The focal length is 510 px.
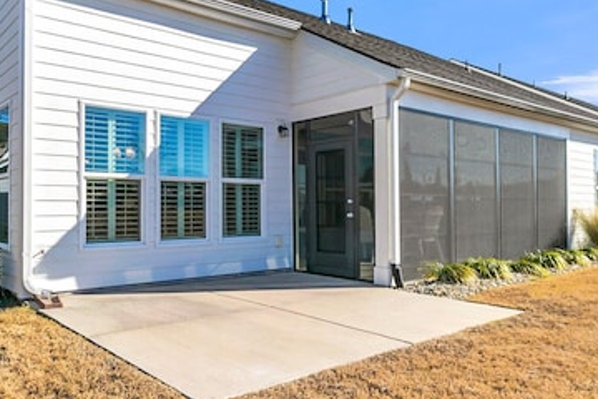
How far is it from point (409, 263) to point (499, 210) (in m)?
2.86

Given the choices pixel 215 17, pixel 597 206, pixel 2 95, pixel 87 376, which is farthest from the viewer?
pixel 597 206

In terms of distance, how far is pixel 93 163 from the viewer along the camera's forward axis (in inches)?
251

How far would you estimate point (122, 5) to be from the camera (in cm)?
662

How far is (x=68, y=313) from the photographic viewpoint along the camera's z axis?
5.28 m

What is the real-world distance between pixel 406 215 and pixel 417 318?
2303 millimetres

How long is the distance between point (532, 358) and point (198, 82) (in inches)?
214

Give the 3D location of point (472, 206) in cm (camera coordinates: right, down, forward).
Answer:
(285, 10, 913)

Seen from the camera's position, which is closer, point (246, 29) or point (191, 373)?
point (191, 373)

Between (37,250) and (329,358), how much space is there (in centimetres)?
380

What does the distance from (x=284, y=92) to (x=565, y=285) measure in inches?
202

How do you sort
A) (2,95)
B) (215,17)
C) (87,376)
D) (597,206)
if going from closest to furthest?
1. (87,376)
2. (2,95)
3. (215,17)
4. (597,206)

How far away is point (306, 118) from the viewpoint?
28.3 feet

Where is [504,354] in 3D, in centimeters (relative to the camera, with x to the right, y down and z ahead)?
(162, 124, 452)

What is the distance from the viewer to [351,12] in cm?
1332

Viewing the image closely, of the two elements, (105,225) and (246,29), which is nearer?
(105,225)

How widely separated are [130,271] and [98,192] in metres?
1.16

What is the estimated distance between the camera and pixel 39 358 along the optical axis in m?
3.97

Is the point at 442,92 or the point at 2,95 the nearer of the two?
the point at 2,95

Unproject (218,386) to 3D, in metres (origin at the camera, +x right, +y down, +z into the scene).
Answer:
(-0.56, 1.25, 3.50)

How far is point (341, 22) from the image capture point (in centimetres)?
1384

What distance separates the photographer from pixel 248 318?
212 inches

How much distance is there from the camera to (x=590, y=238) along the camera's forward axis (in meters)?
12.2
